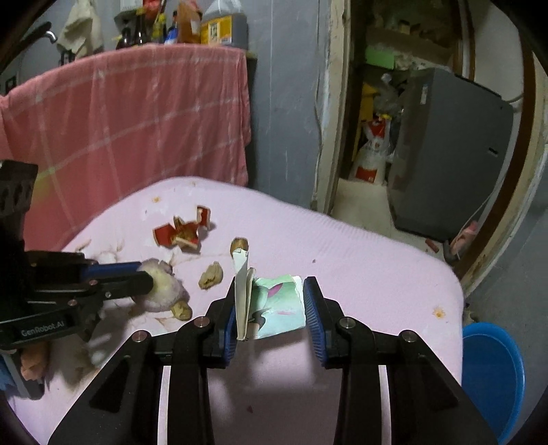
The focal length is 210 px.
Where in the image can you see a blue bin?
(493, 373)

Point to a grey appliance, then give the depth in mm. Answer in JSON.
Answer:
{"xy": [445, 154], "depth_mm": 639}

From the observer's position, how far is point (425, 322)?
0.408ft

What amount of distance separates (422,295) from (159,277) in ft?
0.729

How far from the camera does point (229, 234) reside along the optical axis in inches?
8.46

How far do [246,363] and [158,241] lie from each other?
5.69 inches

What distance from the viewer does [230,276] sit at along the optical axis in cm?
17.8

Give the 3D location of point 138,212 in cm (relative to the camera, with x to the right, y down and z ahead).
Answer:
(-17.1, -2.0, 23.1)

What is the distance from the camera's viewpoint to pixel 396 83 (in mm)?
953

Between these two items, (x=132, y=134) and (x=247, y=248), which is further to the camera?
(x=132, y=134)

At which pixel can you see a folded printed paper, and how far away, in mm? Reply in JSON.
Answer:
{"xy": [271, 305], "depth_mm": 115}

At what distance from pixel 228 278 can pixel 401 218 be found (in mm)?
1052

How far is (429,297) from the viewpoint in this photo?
0.143m

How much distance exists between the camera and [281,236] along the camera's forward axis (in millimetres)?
214

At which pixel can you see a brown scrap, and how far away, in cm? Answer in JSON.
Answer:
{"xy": [211, 274], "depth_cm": 17.5}

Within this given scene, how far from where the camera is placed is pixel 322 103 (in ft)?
1.611

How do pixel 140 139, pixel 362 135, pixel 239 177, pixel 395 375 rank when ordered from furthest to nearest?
1. pixel 362 135
2. pixel 239 177
3. pixel 140 139
4. pixel 395 375

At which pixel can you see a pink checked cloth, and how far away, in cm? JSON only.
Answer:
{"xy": [137, 116], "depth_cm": 25.7}

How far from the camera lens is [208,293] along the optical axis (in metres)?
0.162

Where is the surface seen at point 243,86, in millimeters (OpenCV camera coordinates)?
(-76, -370, 457)

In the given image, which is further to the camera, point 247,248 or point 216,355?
point 247,248

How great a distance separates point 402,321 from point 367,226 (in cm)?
98.1
